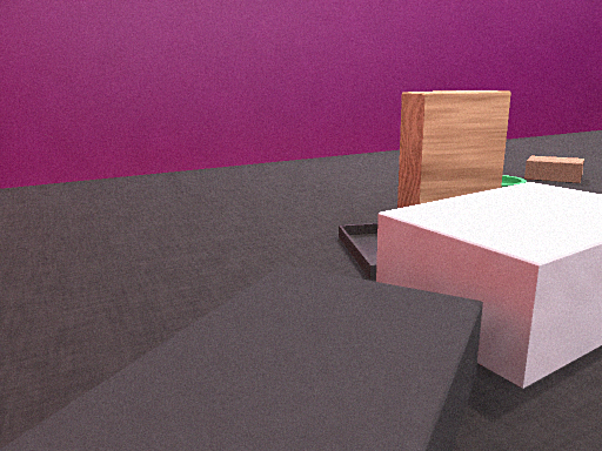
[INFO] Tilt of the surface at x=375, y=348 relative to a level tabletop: 0 degrees
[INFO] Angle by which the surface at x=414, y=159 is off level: 90 degrees
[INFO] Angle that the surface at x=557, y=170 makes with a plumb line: 0 degrees
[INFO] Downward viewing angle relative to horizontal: 17 degrees
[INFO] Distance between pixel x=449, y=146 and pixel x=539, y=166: 29.0cm
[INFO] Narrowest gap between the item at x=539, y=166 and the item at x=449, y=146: 22.0cm
